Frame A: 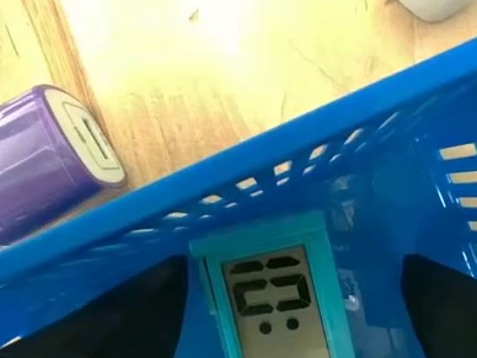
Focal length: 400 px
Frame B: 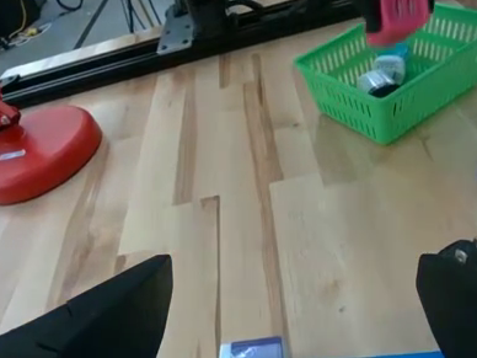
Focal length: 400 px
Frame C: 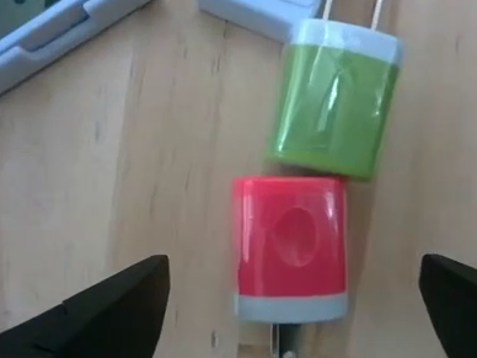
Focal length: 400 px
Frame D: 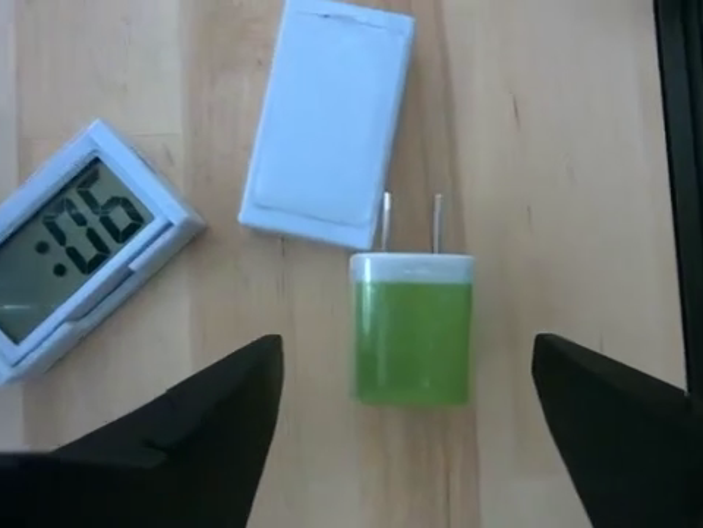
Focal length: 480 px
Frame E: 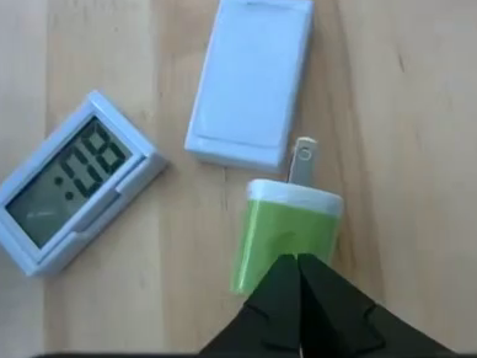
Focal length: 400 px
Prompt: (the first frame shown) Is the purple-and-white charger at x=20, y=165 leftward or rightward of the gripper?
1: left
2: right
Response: 1

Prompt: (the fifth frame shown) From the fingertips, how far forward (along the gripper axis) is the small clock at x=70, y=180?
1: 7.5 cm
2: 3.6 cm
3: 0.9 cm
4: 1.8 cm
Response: 2

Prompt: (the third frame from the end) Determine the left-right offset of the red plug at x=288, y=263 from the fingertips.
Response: left: 0.4 cm

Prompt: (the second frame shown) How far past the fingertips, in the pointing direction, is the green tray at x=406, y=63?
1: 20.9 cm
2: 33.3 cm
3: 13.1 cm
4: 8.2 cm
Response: 2

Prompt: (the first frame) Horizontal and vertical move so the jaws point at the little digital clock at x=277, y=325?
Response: left: 0.6 cm / down: 0.8 cm

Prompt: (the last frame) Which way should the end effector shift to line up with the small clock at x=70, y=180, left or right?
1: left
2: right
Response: 1

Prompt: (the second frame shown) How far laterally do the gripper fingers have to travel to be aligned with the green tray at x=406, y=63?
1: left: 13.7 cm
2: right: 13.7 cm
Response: 2

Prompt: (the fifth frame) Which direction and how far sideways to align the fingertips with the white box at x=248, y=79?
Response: left: 1.5 cm

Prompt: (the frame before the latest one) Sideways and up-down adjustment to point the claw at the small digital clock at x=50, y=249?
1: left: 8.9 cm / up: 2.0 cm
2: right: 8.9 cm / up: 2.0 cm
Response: 1

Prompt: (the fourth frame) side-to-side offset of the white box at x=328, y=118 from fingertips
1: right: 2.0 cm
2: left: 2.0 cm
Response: 2

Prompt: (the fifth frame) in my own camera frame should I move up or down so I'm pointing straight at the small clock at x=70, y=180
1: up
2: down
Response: 1

